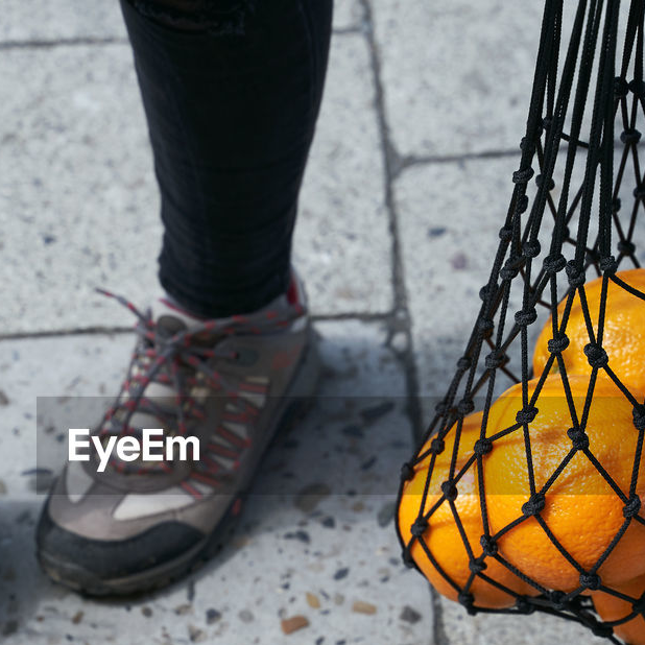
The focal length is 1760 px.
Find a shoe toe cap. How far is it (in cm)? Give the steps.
Location: (113, 555)
Endpoints: (40, 559), (202, 542)
Apparent size = √((202 − 40)² + (559 − 542)²) = 163 px
Actual size ≈ 9.6 cm
Distance = focal length × actual size / apparent size = 1760 × 9.6 / 163 = 103.7 cm
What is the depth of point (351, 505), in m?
1.086
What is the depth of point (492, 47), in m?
1.325
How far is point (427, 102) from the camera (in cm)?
129.8
